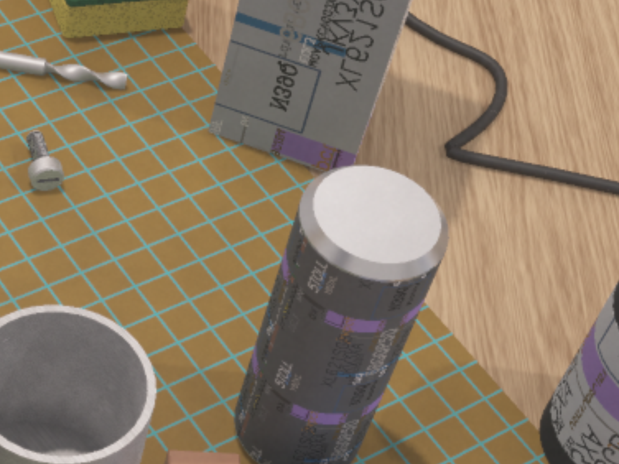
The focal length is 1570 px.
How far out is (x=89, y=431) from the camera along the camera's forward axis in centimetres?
61.0

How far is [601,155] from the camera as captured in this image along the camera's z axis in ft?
2.608

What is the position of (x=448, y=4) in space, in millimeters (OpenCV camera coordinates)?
(73, -121, 850)

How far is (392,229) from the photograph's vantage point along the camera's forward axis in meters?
0.541

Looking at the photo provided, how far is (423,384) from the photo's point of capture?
0.672 meters

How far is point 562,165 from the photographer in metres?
0.784

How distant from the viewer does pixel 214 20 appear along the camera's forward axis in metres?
0.802

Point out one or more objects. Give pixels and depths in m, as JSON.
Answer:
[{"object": "bolt", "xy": [43, 163], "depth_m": 0.689}]

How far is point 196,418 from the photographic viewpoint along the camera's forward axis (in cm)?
63.5

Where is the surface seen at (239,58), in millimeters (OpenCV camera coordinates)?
(-32, -78, 709)

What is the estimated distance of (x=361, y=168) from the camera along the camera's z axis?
0.557 meters
